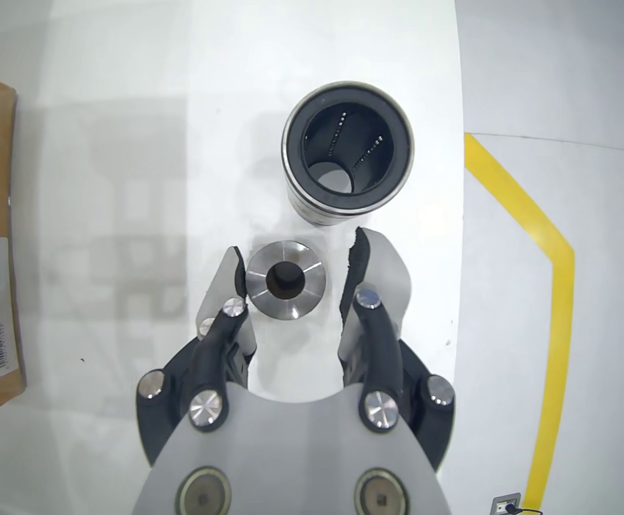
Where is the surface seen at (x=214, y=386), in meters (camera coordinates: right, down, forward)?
(-0.025, 0.038, 0.064)

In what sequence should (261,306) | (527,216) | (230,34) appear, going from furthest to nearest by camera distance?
(527,216) > (230,34) > (261,306)

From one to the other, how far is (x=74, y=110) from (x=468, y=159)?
0.959 meters

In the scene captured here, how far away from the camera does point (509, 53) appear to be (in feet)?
2.423

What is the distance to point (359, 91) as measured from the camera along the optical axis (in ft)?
0.276

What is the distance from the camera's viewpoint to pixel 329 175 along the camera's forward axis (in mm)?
154

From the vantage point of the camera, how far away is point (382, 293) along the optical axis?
88 mm

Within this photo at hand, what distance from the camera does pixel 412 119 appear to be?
0.151m

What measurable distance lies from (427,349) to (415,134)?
0.148m

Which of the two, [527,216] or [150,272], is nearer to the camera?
[150,272]

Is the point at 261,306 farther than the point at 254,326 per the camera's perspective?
No

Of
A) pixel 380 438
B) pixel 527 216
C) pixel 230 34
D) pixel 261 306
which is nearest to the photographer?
pixel 380 438

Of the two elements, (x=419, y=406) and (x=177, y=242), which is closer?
(x=419, y=406)

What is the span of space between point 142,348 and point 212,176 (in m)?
0.130

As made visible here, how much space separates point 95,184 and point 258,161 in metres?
0.114

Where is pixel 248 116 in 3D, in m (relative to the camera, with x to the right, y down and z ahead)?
(-0.036, -0.088, 0.152)

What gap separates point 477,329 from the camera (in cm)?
76.0

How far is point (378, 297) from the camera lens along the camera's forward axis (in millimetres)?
85

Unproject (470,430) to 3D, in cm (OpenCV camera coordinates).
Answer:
(60.1, 64.8, 76.7)

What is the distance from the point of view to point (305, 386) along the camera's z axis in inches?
6.39

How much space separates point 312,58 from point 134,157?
0.451ft

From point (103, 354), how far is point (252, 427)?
0.564 ft

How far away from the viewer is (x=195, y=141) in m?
0.153
